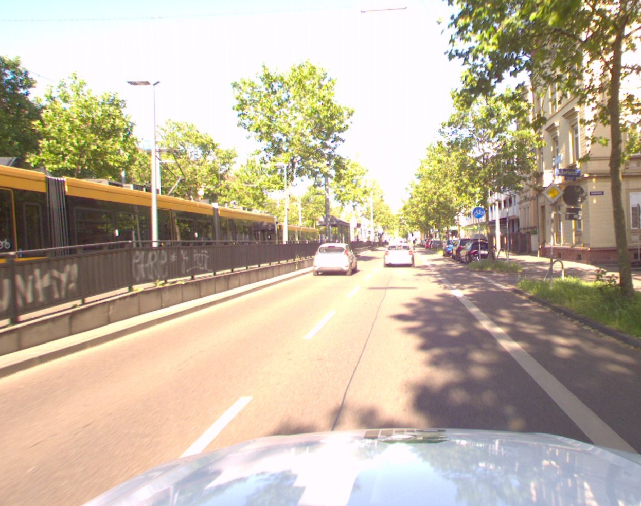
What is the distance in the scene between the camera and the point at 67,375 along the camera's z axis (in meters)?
6.43

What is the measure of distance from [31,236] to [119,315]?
201 inches

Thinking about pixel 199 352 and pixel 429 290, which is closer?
pixel 199 352

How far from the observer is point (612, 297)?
9083 mm

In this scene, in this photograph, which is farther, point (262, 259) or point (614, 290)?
point (262, 259)

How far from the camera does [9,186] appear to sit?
12688 mm

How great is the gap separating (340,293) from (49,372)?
8579mm

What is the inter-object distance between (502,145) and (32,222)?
19164 millimetres

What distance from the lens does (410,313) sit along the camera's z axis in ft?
33.9

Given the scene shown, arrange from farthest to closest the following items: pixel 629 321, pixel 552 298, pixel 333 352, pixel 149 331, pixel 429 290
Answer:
pixel 429 290, pixel 552 298, pixel 149 331, pixel 629 321, pixel 333 352

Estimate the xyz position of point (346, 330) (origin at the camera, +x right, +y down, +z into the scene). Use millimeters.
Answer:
(504, 1311, 8693)

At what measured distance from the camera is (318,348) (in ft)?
23.8

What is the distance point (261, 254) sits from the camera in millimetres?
19029

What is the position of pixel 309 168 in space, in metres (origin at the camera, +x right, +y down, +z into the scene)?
(-0.44, -4.79, 28.81)

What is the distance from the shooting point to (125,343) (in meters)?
8.24

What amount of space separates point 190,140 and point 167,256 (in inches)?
2127

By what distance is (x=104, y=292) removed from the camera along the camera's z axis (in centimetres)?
946

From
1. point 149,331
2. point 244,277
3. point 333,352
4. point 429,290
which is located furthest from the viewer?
point 244,277

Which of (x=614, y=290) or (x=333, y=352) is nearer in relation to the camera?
(x=333, y=352)

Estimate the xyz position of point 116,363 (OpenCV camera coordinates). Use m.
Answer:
(-2.51, 1.38, 6.86)

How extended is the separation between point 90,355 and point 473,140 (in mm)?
19640

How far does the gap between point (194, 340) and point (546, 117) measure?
7169 mm

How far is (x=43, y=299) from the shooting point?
8.07m
